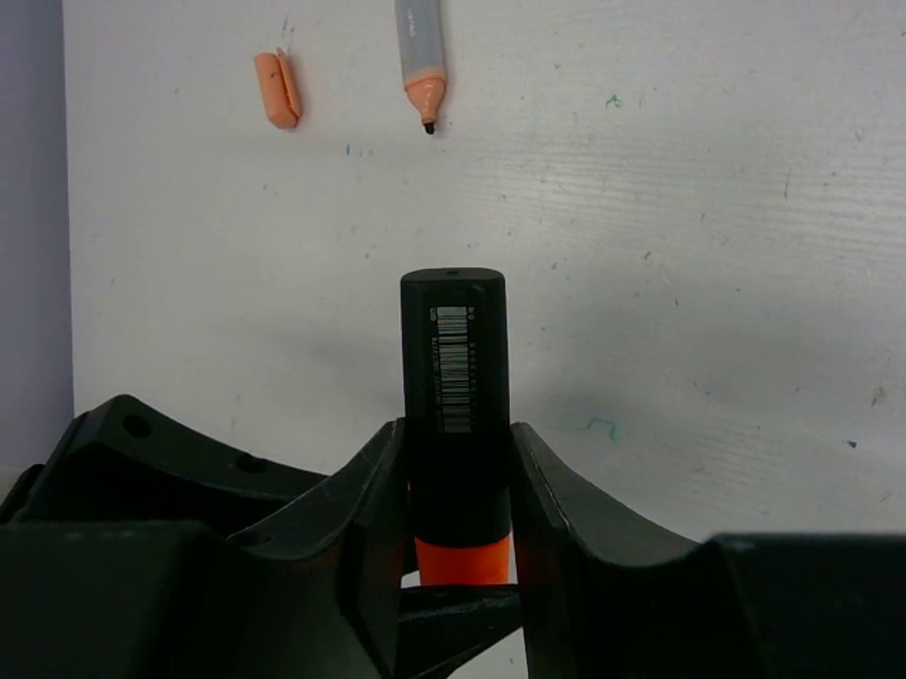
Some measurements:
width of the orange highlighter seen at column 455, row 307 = 2.5 cm
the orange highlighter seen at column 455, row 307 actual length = 7.7 cm
